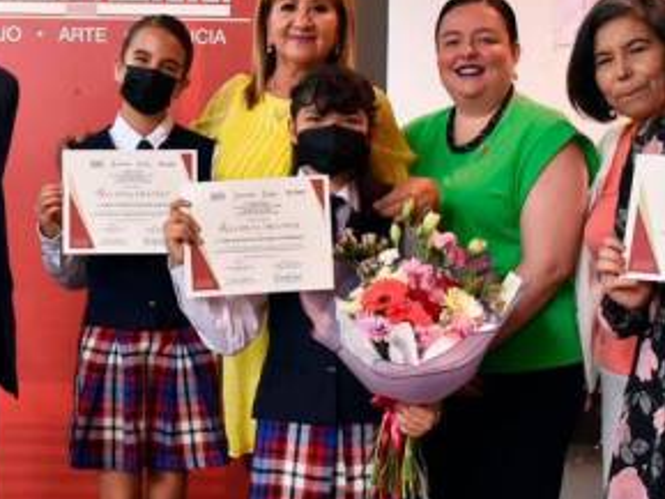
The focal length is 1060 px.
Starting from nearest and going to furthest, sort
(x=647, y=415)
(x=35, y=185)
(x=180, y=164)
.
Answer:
(x=647, y=415) < (x=180, y=164) < (x=35, y=185)

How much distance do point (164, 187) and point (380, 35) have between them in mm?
2428

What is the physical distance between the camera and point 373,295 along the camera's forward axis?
2054mm

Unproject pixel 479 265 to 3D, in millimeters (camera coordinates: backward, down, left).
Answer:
(-2182, 31, -291)

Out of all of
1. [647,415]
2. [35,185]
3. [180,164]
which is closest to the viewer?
[647,415]

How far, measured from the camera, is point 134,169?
2.40m

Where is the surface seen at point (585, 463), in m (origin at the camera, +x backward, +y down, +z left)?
(-4.33, 0.83, -0.98)

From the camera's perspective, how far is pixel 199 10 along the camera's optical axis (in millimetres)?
3817

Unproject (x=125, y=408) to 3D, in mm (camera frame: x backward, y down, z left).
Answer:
(-2586, 388, 509)

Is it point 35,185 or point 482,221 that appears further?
point 35,185

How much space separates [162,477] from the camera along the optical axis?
8.67 ft

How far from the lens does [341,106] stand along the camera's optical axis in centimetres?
224

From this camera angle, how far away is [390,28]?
3.97 meters

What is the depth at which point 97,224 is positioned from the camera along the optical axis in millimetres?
2404

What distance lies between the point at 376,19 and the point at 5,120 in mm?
2334

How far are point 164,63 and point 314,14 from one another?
375 mm

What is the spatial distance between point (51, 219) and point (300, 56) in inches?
28.1

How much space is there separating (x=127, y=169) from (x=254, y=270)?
44cm

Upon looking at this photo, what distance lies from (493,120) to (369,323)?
0.75 metres

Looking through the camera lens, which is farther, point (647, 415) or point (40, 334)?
point (40, 334)

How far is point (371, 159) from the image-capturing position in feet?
7.85

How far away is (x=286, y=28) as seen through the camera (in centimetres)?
252

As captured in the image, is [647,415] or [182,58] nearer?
[647,415]
